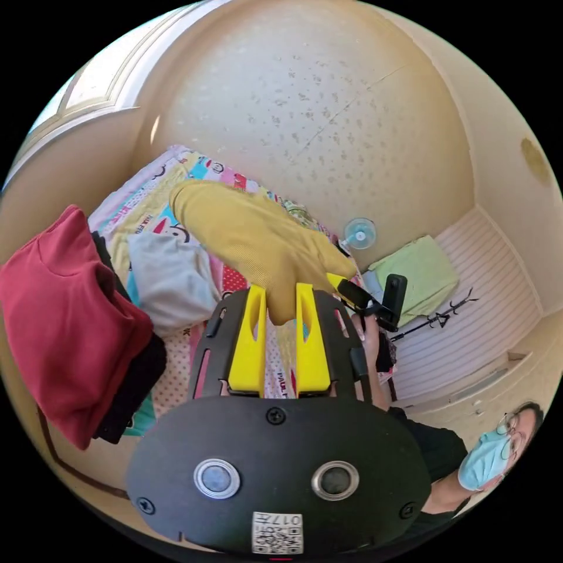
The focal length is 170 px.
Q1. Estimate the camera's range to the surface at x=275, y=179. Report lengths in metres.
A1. 1.311 metres.

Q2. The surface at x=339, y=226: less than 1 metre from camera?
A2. No.

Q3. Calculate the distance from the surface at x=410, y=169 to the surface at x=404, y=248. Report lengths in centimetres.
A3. 130.4 centimetres.

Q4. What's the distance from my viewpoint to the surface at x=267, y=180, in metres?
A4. 1.312 metres.

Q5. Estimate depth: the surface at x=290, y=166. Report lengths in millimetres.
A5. 1226 millimetres.

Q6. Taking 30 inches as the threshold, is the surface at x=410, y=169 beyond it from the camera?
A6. Yes.

